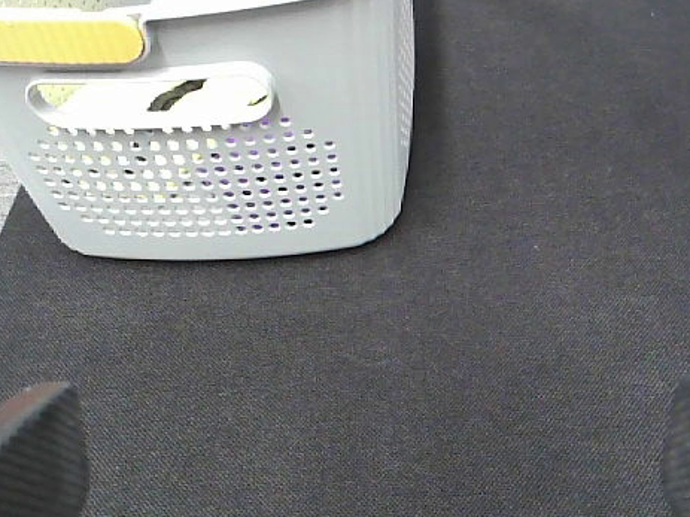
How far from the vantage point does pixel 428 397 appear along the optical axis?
36.7cm

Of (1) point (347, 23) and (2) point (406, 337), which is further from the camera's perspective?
(2) point (406, 337)

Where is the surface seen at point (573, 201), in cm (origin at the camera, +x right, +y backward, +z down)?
(13.6, -43.4, -3.4)

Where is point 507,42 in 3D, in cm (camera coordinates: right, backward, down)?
(12.0, -53.5, -15.9)

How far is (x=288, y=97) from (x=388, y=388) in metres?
0.152

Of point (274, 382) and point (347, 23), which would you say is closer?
point (347, 23)

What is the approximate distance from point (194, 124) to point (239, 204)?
61 mm

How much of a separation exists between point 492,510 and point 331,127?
190mm

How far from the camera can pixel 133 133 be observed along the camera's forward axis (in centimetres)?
35.1

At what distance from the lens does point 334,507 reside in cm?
34.0

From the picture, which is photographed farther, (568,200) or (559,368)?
(568,200)

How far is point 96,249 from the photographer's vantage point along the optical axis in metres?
0.438

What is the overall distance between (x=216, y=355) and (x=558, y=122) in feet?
0.866

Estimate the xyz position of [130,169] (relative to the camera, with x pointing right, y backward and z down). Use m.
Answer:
(-0.107, -0.372, -0.045)

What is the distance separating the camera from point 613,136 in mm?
465

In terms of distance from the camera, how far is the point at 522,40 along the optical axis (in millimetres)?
535

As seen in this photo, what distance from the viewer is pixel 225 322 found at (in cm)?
41.0

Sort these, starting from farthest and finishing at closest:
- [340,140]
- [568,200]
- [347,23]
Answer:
1. [568,200]
2. [340,140]
3. [347,23]

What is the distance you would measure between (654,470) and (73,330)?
1.014ft

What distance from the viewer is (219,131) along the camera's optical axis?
34.7cm

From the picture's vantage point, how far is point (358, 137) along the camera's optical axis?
357 millimetres

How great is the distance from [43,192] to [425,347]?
21.8cm

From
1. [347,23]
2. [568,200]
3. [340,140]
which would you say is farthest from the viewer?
[568,200]
